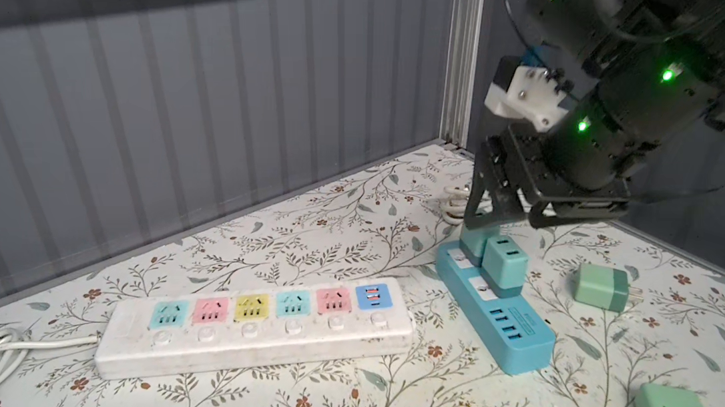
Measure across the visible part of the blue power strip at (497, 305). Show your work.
Real size ≈ 15.5 cm
Endpoints: (454, 241), (539, 369)
Size in the image = √((539 − 454)² + (369 − 241)²) = 154 px
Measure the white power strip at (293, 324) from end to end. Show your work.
Real size ≈ 29.8 cm
Endpoints: (100, 341), (408, 314)
Size in the image = √((408 − 100)² + (341 − 314)²) = 309 px
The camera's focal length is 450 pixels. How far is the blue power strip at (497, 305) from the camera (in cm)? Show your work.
Distance = focal length × real size / size in the image = 450 × 15.5 / 154 = 45.3 cm
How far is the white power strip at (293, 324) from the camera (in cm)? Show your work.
Distance = focal length × real size / size in the image = 450 × 29.8 / 309 = 43.4 cm
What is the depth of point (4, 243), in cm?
54.1
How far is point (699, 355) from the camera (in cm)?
42.5
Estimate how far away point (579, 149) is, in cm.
32.4
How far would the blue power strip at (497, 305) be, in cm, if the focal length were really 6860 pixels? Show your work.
Distance = focal length × real size / size in the image = 6860 × 15.5 / 154 = 690.5 cm
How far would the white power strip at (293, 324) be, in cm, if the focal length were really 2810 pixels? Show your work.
Distance = focal length × real size / size in the image = 2810 × 29.8 / 309 = 271.0 cm
